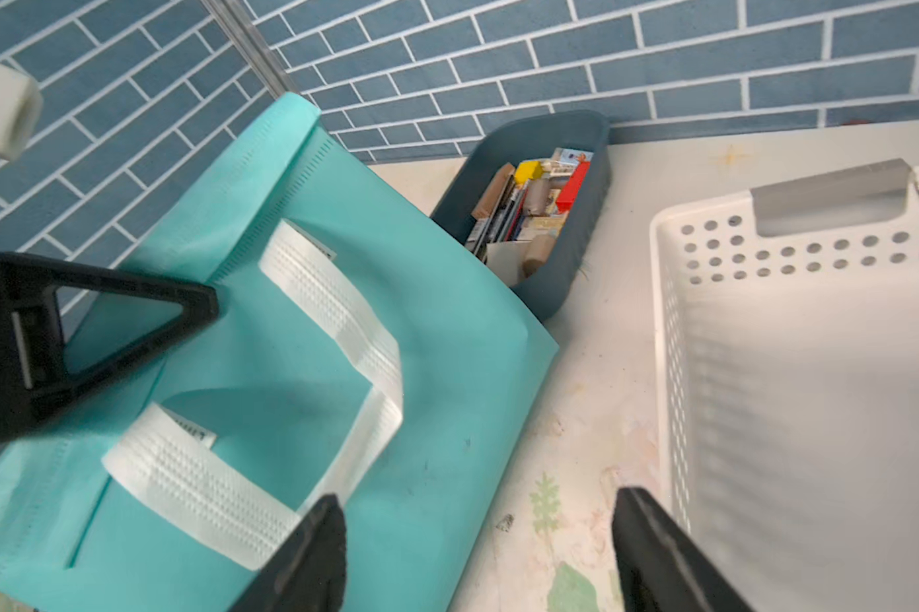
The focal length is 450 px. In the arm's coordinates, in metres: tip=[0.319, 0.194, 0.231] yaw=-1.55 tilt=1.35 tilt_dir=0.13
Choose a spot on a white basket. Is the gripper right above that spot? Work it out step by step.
White basket: at (881, 360)
Going straight down, the gripper lands: below the image
Offset right in the image: about 0.180 m
Offset up in the image: about 0.136 m
Image right, in the arm's axes = (cos(yaw), sin(yaw)) = (cos(-1.55), sin(-1.55)) = (0.021, -1.000)
Image up, in the arm's axes = (-sin(yaw), cos(yaw)) = (1.000, 0.021)
Move = offset right * image right + offset up * image up = 0.180 * (0.021, -1.000) + 0.136 * (1.000, 0.021) = (0.140, -0.177) m
New position = tip + move = (0.319, 0.194) + (0.140, -0.177) = (0.459, 0.017) m
Length of the move = sqrt(0.140^2 + (-0.177)^2) = 0.226 m
Lined up (within 0.02 m)? 0.226 >= 0.02, so no
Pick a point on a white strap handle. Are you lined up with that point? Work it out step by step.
White strap handle: at (158, 461)
Going straight down, the gripper lands: below the image
Offset right in the image: about -0.142 m
Offset up in the image: about 0.042 m
Image right, in the arm's axes = (cos(yaw), sin(yaw)) = (cos(-1.55), sin(-1.55)) = (0.021, -1.000)
Image up, in the arm's axes = (-sin(yaw), cos(yaw)) = (1.000, 0.021)
Move = offset right * image right + offset up * image up = -0.142 * (0.021, -1.000) + 0.042 * (1.000, 0.021) = (0.039, 0.143) m
New position = tip + move = (0.319, 0.194) + (0.039, 0.143) = (0.358, 0.337) m
Length of the move = sqrt(0.039^2 + 0.143^2) = 0.148 m
Lined up (within 0.02 m)? 0.148 >= 0.02, so no
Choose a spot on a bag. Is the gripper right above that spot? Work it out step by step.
Bag: at (52, 533)
Going straight down, the gripper lands: below the image
Offset right in the image: about -0.196 m
Offset up in the image: about 0.027 m
Image right, in the arm's axes = (cos(yaw), sin(yaw)) = (cos(-1.55), sin(-1.55)) = (0.021, -1.000)
Image up, in the arm's axes = (-sin(yaw), cos(yaw)) = (1.000, 0.021)
Move = offset right * image right + offset up * image up = -0.196 * (0.021, -1.000) + 0.027 * (1.000, 0.021) = (0.023, 0.197) m
New position = tip + move = (0.319, 0.194) + (0.023, 0.197) = (0.342, 0.391) m
Length of the move = sqrt(0.023^2 + 0.197^2) = 0.198 m
Lined up (within 0.02 m)? 0.198 >= 0.02, so no
